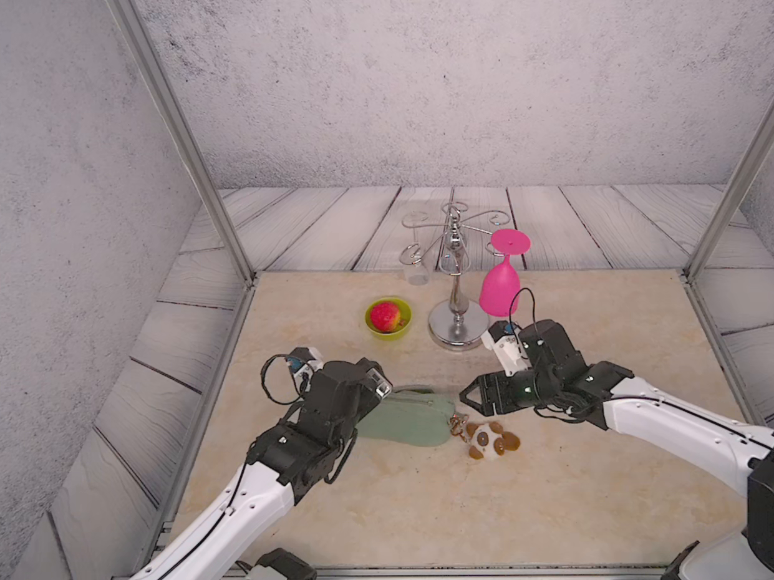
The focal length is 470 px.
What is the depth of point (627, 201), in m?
1.112
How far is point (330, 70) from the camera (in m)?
0.888
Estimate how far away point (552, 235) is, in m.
1.186
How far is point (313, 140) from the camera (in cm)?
99.2
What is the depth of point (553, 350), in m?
0.651
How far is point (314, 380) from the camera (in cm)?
58.4
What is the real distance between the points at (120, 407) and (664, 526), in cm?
95.9
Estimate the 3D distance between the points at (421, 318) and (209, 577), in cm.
73.9
